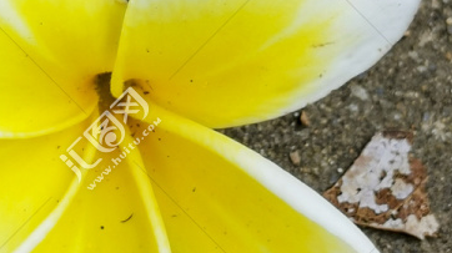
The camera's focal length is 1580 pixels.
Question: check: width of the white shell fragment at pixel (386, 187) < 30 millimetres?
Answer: Yes

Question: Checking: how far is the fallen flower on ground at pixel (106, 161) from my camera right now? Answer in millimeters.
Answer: 169

